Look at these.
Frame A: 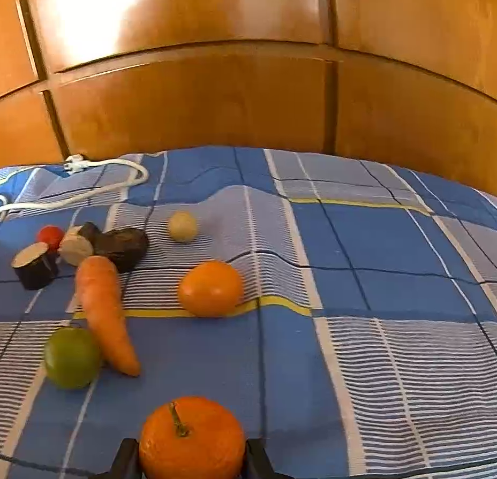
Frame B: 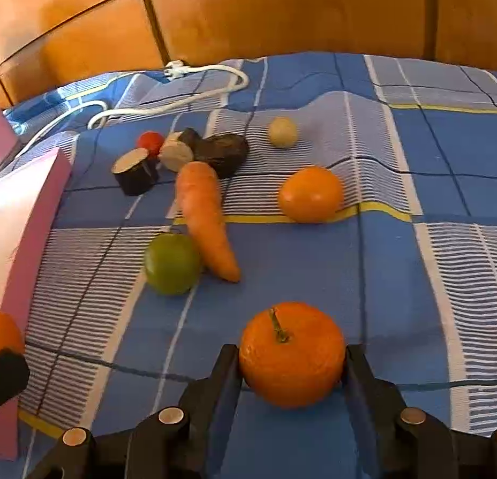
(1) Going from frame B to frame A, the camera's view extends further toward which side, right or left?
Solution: right
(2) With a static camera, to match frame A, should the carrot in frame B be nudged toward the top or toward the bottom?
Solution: toward the bottom
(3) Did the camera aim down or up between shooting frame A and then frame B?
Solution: down
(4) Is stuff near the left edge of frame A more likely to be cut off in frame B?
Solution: no
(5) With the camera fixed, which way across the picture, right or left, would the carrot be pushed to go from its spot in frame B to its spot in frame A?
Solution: left
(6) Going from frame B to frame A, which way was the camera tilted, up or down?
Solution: up
